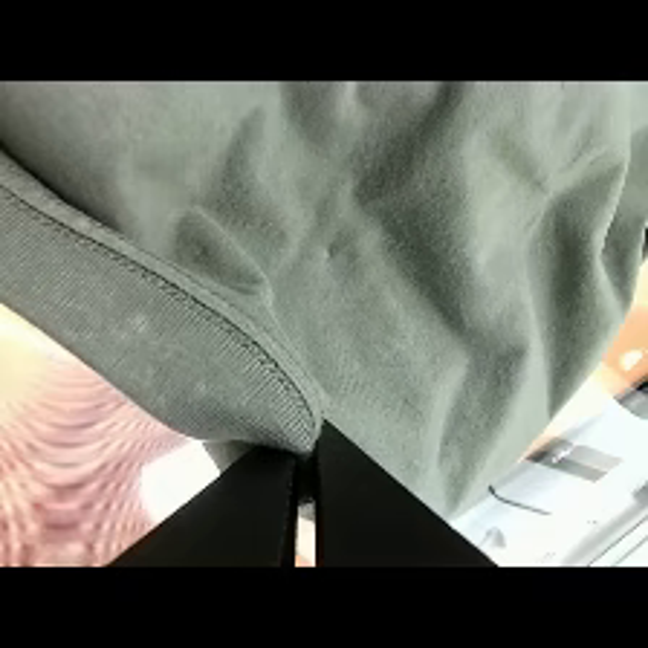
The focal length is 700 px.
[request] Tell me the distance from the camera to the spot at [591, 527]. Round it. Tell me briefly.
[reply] Approximately 51 cm.
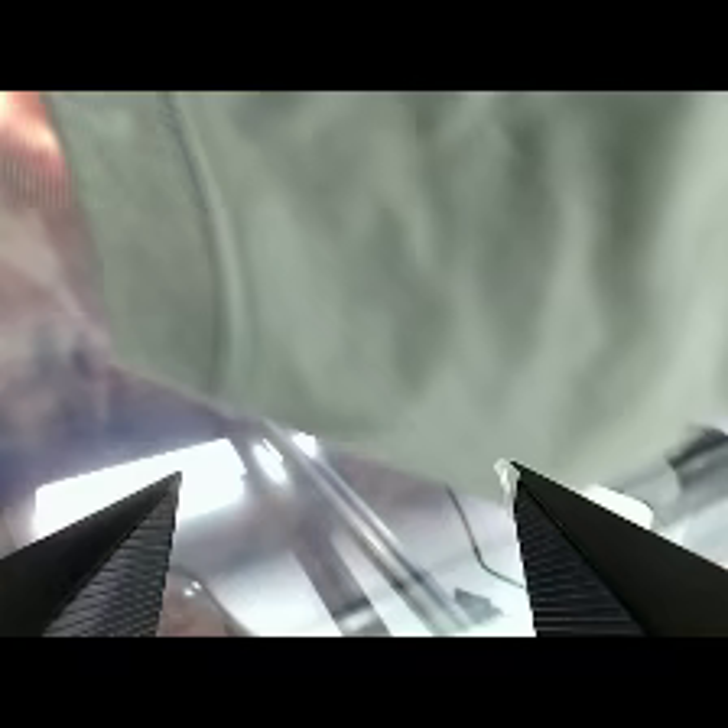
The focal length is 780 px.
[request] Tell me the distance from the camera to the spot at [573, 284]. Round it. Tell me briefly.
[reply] Approximately 34 cm.
